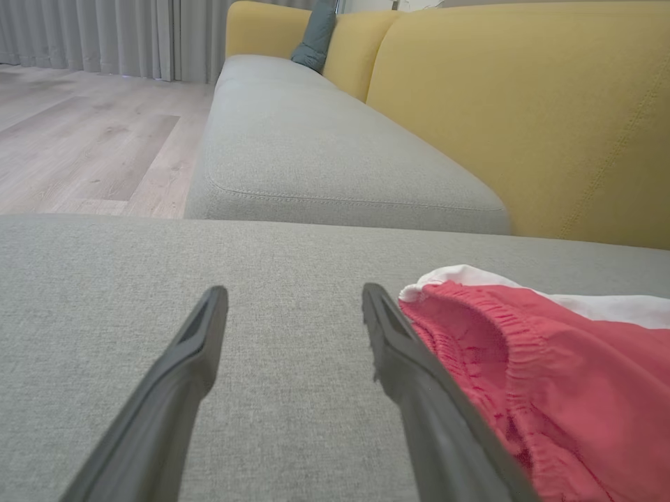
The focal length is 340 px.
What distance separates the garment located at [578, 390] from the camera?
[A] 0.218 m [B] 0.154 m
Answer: [B] 0.154 m
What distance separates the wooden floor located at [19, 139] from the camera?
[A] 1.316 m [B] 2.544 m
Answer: [A] 1.316 m
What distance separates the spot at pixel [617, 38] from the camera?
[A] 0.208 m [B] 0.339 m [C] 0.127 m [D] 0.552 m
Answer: [D] 0.552 m
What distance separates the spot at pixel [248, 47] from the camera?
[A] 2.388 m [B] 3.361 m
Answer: [A] 2.388 m
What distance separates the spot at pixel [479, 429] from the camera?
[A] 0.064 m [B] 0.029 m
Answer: [A] 0.064 m
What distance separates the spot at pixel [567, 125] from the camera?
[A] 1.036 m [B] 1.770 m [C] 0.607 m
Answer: [C] 0.607 m
